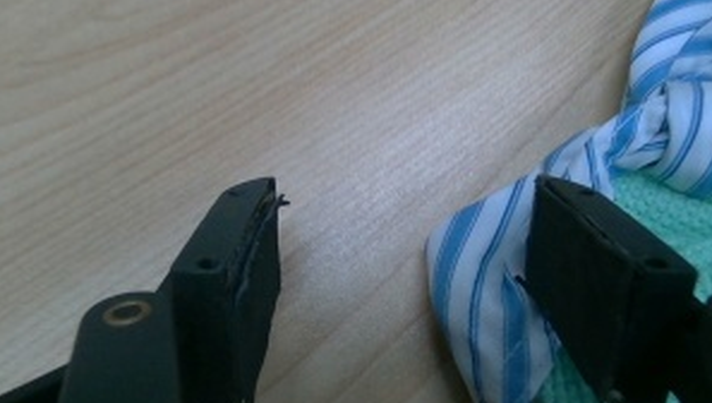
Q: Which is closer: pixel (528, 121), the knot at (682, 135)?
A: knot at (682, 135)
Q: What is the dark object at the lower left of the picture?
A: It is a black finger of the gripper.
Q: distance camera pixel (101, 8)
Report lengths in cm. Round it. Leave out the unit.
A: 14
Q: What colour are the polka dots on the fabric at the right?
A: The fabric has blue stripes, not polka dots.
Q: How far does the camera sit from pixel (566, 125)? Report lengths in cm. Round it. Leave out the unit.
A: 13
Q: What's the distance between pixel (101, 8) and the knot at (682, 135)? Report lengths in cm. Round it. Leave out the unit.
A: 14
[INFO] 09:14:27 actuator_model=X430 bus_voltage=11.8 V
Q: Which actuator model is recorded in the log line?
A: X430
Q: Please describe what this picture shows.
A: The picture shows two black gripper fingers above a light wood-grain surface, with blue and white striped fabric and textured green fabric at the right.
